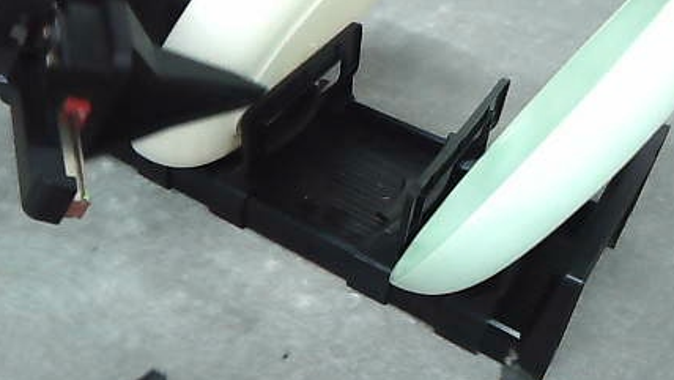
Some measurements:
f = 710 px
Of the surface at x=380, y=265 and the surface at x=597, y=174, the surface at x=597, y=174 is higher.
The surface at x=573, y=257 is 3 in above the table.
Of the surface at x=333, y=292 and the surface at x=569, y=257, the surface at x=333, y=292 is lower.
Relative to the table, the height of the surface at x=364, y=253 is 1 in.
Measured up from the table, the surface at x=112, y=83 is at 5 in.
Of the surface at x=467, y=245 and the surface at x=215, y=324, the surface at x=215, y=324 is lower.
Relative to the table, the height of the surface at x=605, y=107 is 6 in.
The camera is 12 in above the table.
